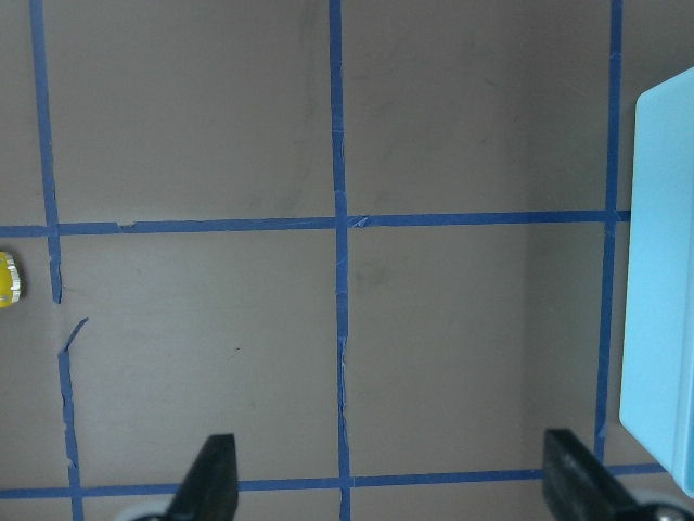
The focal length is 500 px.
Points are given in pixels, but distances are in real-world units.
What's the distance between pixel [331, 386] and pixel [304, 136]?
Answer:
My estimate is 222 mm.
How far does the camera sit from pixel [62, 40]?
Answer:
About 410 mm.
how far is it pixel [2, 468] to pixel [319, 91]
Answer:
That's roughly 441 mm.
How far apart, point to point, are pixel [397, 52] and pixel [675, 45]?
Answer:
Estimated: 238 mm.
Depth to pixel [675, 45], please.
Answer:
Approximately 426 mm.
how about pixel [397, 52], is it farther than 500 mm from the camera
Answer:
No.
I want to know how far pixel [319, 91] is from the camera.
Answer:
It's roughly 422 mm from the lens.
